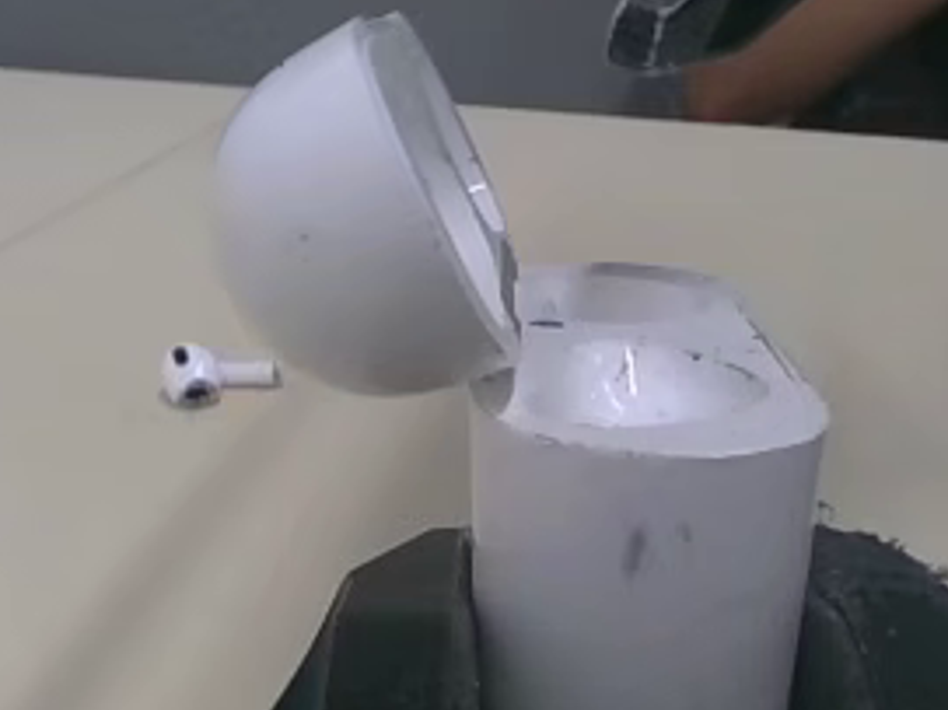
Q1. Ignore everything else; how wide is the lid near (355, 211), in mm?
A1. 16 millimeters.

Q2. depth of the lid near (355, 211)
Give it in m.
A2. 0.073 meters.

